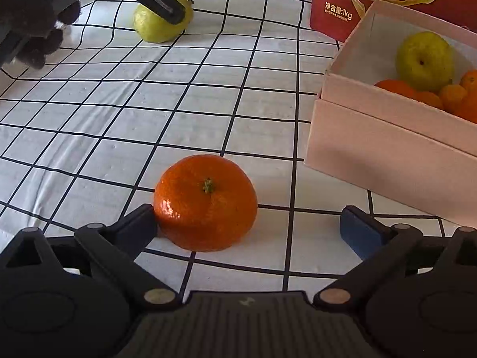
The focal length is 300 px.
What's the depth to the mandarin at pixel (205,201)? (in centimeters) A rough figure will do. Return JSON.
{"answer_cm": 11}
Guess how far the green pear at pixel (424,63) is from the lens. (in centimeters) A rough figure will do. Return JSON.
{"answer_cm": 22}
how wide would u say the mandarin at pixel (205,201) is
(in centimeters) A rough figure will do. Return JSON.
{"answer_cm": 4}
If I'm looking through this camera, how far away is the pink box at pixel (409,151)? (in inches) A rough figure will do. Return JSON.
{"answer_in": 6}
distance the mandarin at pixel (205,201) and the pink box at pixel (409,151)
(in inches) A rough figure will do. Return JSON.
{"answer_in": 4}
